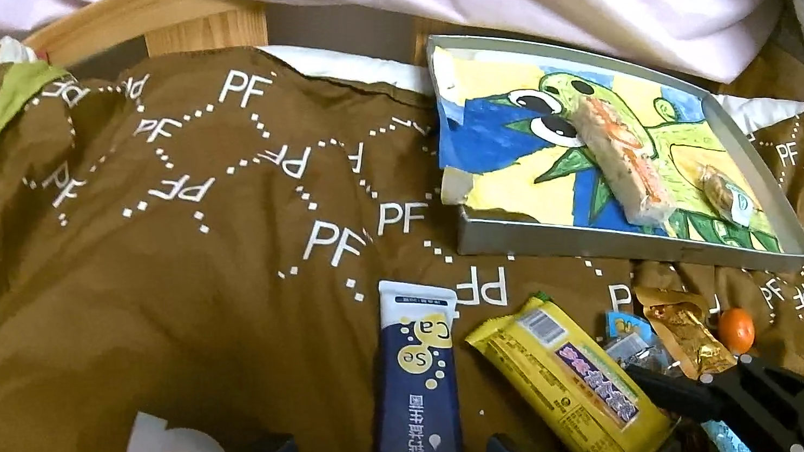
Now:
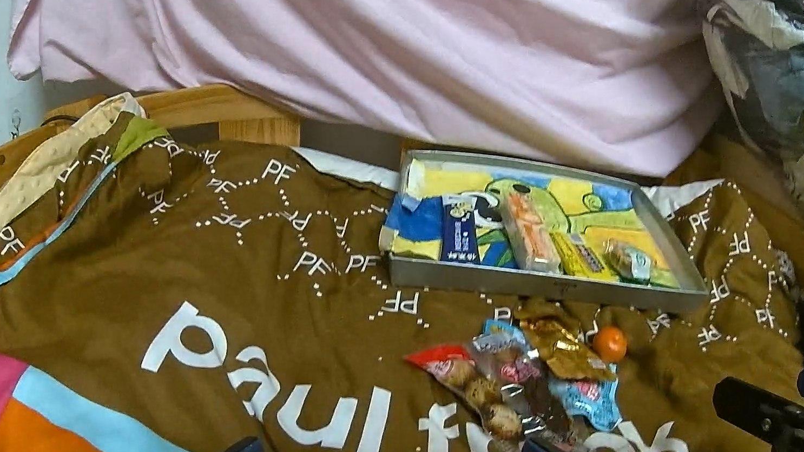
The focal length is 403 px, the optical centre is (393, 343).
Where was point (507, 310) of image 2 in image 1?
[625, 289]
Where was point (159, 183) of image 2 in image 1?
[58, 155]
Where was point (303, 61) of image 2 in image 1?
out of view
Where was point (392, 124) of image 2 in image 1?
[403, 0]
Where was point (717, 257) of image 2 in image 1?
out of view
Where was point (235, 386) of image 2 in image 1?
out of view
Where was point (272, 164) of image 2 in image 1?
[234, 77]
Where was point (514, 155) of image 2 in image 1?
[568, 44]
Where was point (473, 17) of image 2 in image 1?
out of view
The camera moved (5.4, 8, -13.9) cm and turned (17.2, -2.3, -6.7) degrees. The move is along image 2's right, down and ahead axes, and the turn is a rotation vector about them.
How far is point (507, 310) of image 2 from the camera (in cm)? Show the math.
Same point in image 1: (625, 289)
Lens distortion: too large to triangulate
Depth by eye: about 35.5 cm
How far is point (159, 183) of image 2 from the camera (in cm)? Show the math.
Same point in image 1: (58, 155)
Lens distortion: too large to triangulate
Depth by eye: about 33.5 cm
